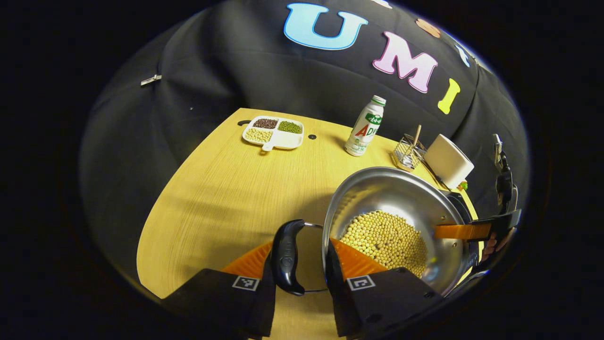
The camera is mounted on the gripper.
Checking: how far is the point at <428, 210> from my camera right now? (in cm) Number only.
21.3
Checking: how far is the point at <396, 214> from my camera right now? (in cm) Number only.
24.0
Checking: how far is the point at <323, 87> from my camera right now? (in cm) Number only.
50.5
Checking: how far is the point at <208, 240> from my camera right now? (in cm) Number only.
16.8
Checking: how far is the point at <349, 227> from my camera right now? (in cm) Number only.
20.7
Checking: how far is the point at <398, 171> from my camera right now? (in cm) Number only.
21.7
